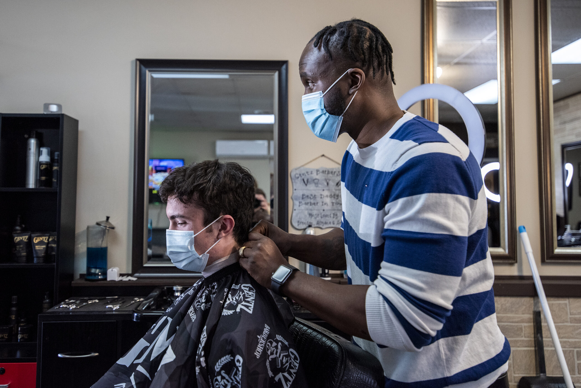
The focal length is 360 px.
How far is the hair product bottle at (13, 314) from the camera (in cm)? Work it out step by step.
Edge pixels: (13, 295), (12, 338)
Real size: about 26.3 cm
Size in the image = sqrt((13 - 12)^2 + (338 - 295)^2) = 43 px
Depth = focal length * real size / size in the image = 360 * 26.3 / 43 = 220.2 cm
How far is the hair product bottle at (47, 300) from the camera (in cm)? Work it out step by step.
Edge pixels: (46, 291), (46, 311)
Real size: about 12.2 cm
Size in the image = 311 - 291 = 20 px
Depth = focal length * real size / size in the image = 360 * 12.2 / 20 = 219.6 cm
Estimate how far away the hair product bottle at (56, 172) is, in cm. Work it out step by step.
Edge pixels: (56, 151), (55, 188)
Real size: about 23.2 cm
Size in the image = sqrt((56 - 55)^2 + (188 - 151)^2) = 37 px
Depth = focal length * real size / size in the image = 360 * 23.2 / 37 = 225.7 cm
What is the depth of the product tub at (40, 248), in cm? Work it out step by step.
Edge pixels: (40, 232), (40, 263)
Real size: about 18.9 cm
Size in the image = 263 - 232 = 31 px
Depth = focal length * real size / size in the image = 360 * 18.9 / 31 = 219.5 cm
